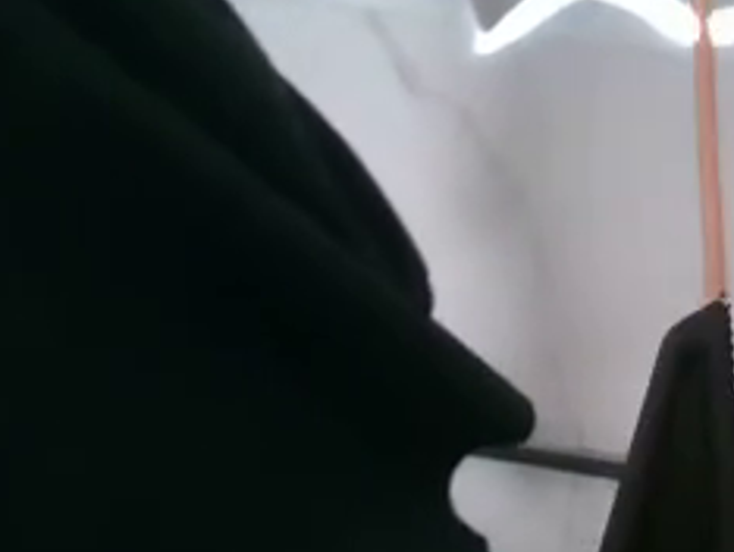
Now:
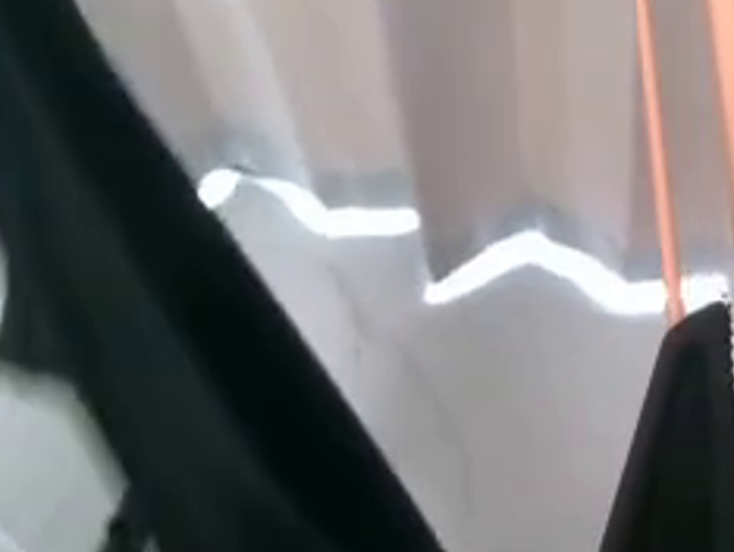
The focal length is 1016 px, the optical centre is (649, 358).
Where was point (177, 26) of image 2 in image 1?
out of view
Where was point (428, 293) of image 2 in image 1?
[477, 42]
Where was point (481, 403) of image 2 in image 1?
[546, 164]
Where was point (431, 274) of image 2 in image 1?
[478, 20]
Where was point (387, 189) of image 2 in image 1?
out of view
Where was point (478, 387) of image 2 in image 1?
[541, 147]
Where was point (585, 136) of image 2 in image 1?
out of view
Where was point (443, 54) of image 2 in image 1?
out of view
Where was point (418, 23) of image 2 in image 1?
out of view
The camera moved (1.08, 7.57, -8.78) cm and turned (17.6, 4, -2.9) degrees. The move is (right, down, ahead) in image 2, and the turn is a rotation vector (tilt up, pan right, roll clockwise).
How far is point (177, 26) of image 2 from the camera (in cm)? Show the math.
Same point in image 1: out of view, so can't triangulate
Depth ≈ 111.6 cm
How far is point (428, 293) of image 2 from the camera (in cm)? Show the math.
Same point in image 1: (477, 42)
Lens distortion: small
Without the rotation = (477, 42) rotated by (-17.6, -4, 2.9) degrees = (420, 352)
Disparity in y = 352 − 293 = 59 px
Pixels from centre = 352 − 358 = -6 px
Depth = (focal length × move down − pixels from centre × move ahead) ÷ disparity = (1016 × 7.57 − (-6) × (-8.78)) ÷ 59 = (7691.12 − 52.68) ÷ 59 = 7638.44 ÷ 59 = 129.5 cm
